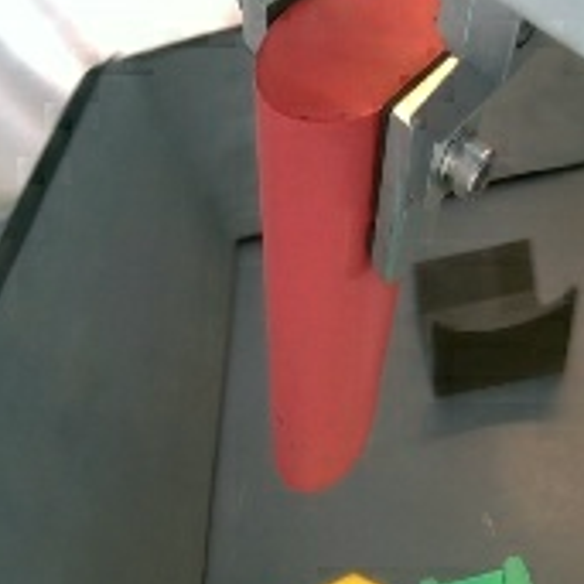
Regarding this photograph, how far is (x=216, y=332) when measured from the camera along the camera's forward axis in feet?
1.891

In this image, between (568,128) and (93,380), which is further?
(568,128)

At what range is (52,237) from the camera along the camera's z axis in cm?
49.2

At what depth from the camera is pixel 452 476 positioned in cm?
44.3

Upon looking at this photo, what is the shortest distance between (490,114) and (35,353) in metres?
0.535

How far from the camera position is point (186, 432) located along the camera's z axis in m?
0.488

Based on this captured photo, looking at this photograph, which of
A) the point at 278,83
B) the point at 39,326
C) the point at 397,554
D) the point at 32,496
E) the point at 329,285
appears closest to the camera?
the point at 278,83

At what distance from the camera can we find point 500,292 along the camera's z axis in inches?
21.03

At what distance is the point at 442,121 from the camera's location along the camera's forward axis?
0.383ft

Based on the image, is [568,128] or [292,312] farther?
[568,128]

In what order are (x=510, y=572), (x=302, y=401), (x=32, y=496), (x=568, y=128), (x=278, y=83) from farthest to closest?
(x=568, y=128), (x=32, y=496), (x=510, y=572), (x=302, y=401), (x=278, y=83)

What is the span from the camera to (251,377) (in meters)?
0.553

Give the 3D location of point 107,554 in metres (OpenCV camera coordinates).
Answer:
(-0.134, 0.144, 0.391)

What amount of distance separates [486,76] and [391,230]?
3.4cm

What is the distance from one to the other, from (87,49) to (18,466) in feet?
1.789

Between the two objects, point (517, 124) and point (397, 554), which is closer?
point (397, 554)

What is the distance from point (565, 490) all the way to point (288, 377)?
334 millimetres

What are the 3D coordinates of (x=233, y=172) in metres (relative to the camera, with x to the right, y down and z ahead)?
(-0.073, -0.114, 0.683)

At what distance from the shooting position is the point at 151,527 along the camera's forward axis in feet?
1.389

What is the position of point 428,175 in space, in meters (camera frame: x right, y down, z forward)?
(0.032, -0.020, 0.123)

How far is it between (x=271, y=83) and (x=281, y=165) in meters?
0.015

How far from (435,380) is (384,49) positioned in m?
0.381

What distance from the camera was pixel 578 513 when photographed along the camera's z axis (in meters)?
0.402
